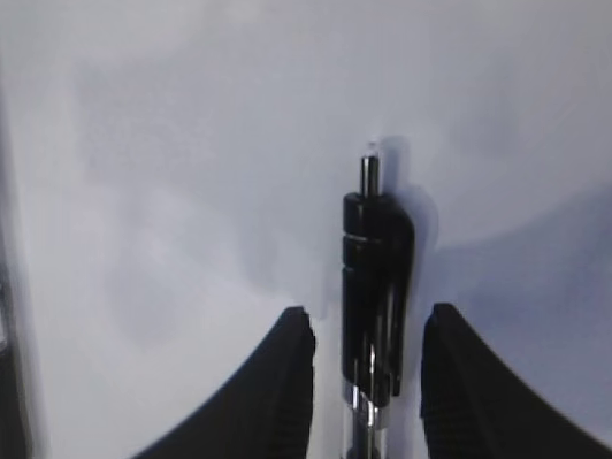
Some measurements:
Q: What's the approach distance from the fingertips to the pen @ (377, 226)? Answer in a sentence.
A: The remaining forward travel before the fingers are even with the pen @ (377, 226) is 0.8 centimeters.
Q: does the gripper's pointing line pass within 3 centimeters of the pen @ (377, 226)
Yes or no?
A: yes
